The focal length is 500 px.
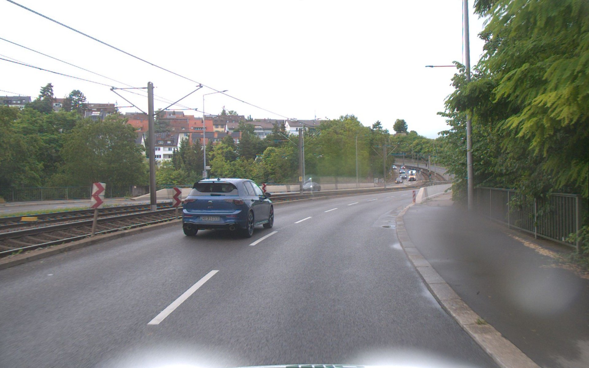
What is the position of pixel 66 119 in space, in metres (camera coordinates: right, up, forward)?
(-23.94, 6.05, 50.96)

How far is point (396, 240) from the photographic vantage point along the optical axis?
1197 cm

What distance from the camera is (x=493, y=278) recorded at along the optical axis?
7.19 m

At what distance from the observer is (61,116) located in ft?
165

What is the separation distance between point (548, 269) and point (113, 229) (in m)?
11.6

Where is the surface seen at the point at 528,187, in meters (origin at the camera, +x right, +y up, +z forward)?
(4.82, -0.14, 10.41)

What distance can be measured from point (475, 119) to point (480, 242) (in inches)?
101

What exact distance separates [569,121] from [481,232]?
5.63 m

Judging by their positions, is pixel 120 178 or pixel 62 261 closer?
pixel 62 261

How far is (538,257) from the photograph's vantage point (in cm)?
885

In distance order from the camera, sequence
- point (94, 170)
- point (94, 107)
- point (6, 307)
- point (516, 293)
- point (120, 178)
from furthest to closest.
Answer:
point (94, 170) → point (120, 178) → point (94, 107) → point (516, 293) → point (6, 307)

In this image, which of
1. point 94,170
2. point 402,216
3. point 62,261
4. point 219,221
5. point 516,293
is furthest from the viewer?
point 94,170

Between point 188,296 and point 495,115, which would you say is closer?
point 188,296

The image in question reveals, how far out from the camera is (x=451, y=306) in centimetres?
594

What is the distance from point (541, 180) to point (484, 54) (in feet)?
9.92

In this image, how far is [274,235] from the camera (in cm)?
1277

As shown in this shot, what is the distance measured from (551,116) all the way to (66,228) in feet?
43.9

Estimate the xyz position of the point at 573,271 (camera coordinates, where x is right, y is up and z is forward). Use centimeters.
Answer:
(423, -132, 763)

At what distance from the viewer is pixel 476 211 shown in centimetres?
1534

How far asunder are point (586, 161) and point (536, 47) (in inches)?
77.8

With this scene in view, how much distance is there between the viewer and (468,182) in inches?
685

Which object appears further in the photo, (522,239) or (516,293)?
(522,239)

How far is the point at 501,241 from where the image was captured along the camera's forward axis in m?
10.5
